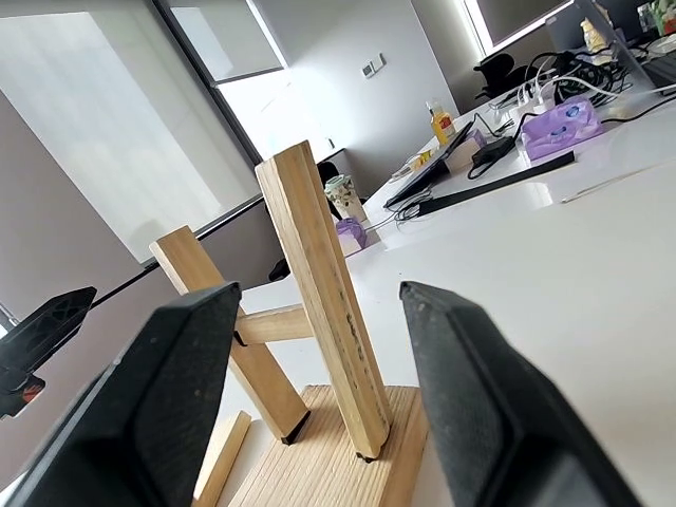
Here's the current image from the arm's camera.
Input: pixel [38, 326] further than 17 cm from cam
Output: Yes.
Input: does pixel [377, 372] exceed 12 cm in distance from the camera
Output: Yes.
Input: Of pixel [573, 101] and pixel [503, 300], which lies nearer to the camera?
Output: Pixel [503, 300].
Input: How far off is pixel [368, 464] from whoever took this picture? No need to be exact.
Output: Roughly 23 cm.
